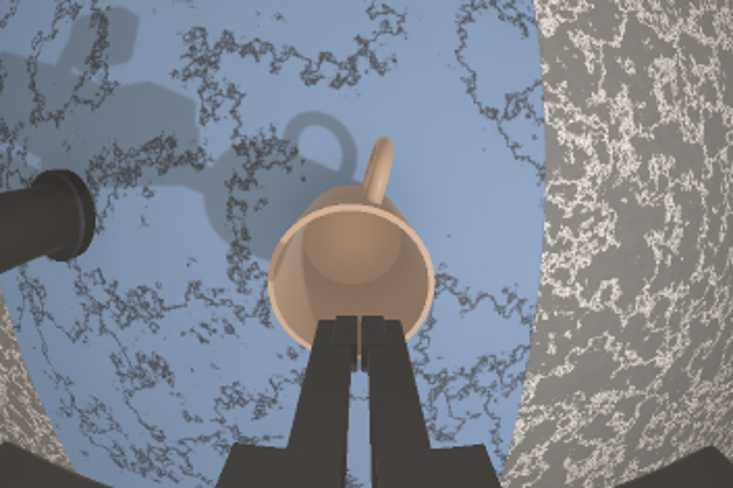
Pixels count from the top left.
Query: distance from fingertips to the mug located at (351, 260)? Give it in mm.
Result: 150 millimetres.
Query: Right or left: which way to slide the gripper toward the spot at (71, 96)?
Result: Left.
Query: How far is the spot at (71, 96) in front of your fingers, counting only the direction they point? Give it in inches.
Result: 5.8 inches.
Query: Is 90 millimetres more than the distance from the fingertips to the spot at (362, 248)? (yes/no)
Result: No.
